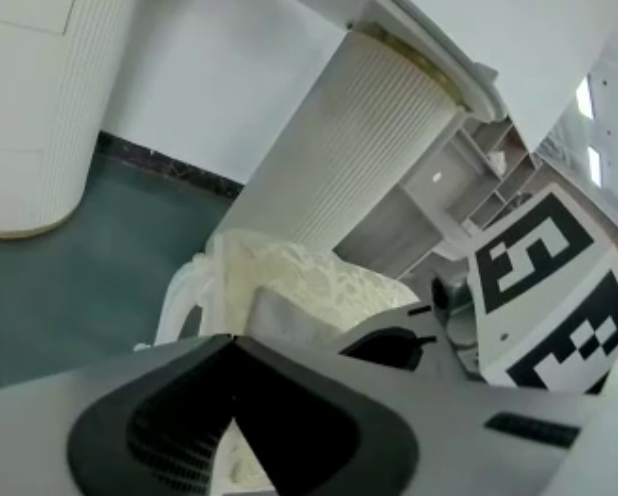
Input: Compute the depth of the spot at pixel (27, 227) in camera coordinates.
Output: 443 millimetres.
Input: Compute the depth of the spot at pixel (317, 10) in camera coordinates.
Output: 633 millimetres.
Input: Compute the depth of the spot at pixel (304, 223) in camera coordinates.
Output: 642 millimetres.
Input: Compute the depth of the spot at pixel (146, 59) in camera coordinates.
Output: 628 millimetres.
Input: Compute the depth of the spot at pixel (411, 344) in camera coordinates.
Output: 178 millimetres.
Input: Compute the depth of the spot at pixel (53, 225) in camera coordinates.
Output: 517 millimetres.
